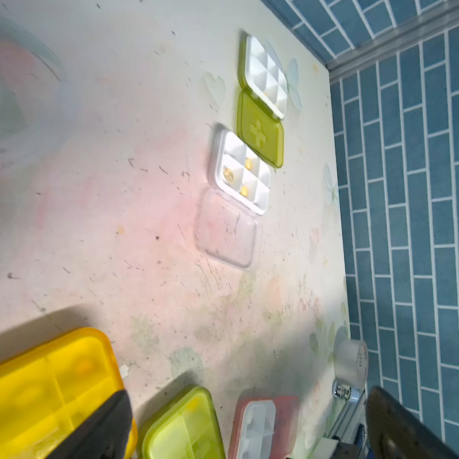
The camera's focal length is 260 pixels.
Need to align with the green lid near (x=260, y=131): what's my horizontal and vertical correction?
The move is 1.7 centimetres right and 6.0 centimetres up.
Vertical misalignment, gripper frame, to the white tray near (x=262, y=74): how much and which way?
Roughly 12.5 centimetres up.
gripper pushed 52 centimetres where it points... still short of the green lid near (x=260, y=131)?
no
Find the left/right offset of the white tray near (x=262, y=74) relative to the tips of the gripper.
Roughly 2.0 centimetres right for the white tray near (x=262, y=74).
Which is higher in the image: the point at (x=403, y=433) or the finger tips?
In the image, the finger tips appear higher than the point at (x=403, y=433).
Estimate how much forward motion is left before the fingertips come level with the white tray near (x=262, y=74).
Approx. 34.0 centimetres.
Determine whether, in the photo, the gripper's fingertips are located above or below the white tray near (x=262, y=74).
The gripper's fingertips appear below the white tray near (x=262, y=74) in the photo.
